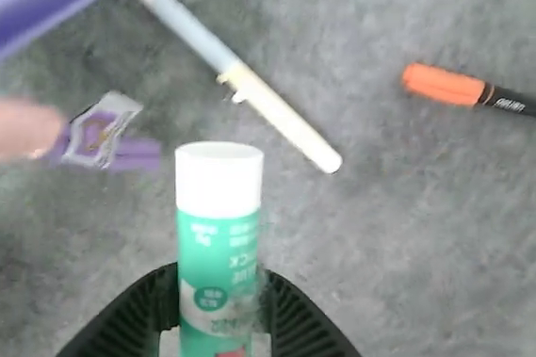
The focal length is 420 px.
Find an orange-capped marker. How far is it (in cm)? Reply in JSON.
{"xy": [460, 88], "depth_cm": 22.7}
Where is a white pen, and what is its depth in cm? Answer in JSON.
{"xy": [235, 75], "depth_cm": 22.7}
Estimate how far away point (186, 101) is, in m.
0.237
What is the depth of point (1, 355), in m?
0.270
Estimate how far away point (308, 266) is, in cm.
26.0
